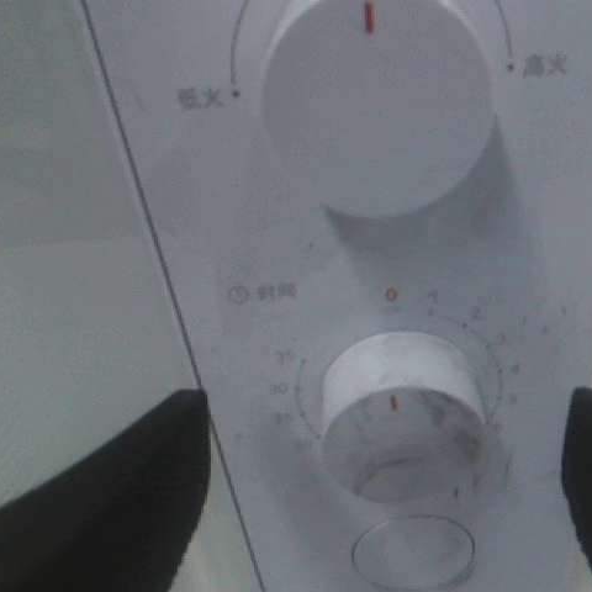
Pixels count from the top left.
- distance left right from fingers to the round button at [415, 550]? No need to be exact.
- Right 8 millimetres
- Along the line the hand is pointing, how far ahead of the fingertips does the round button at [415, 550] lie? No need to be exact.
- 37 millimetres
